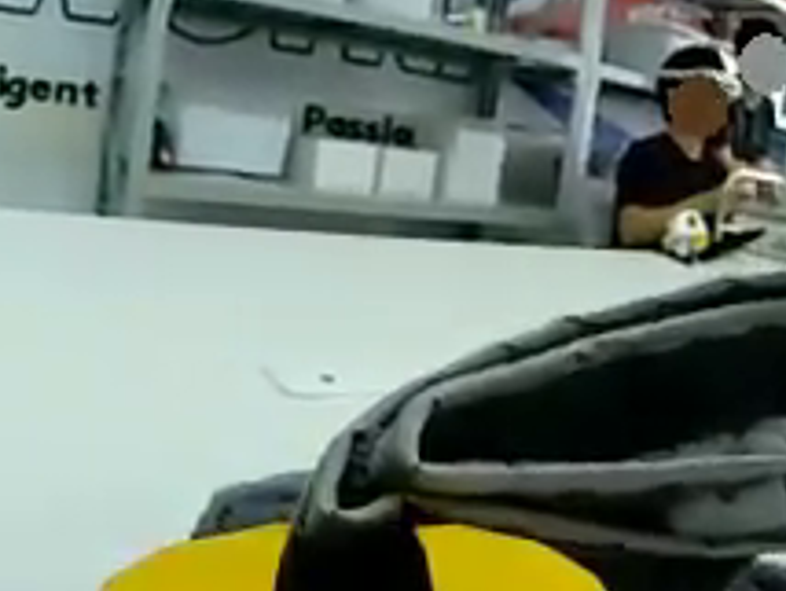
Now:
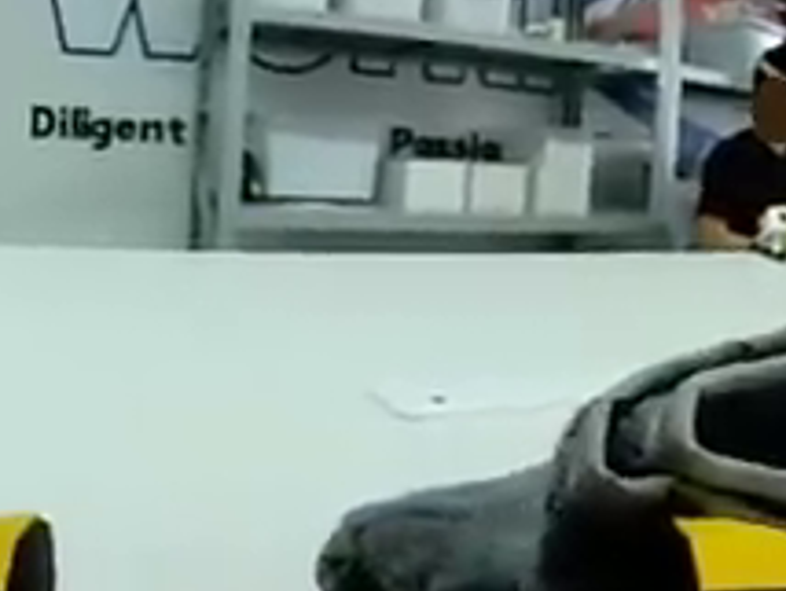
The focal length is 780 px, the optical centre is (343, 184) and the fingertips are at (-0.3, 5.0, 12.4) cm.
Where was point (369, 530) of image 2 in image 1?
[233, 511]
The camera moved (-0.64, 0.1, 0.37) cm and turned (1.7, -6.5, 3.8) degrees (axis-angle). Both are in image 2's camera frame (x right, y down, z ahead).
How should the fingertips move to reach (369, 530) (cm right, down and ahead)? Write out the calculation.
In image 1: (233, 511)
Lens distortion: too large to triangulate
Depth ≈ 20.1 cm
Right of the camera ≈ 0.7 cm
Down from the camera ≈ 9.6 cm
From the fingertips = (right, down, depth) - fingertips = (0.7, 9.6, 20.1) - (-0.3, 5.0, 12.4) = (1.0, 4.6, 7.7) cm
Between the fingers? no
